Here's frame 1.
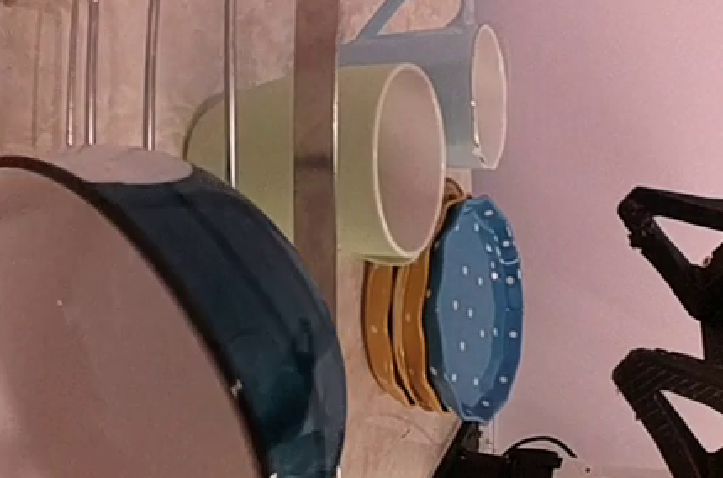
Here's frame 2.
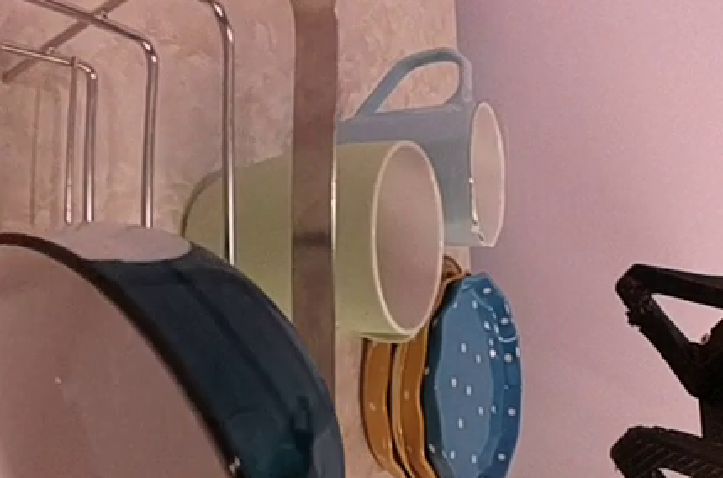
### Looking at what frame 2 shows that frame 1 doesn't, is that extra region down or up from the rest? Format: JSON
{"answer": "up"}

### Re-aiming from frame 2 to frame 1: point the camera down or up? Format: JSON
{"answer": "down"}

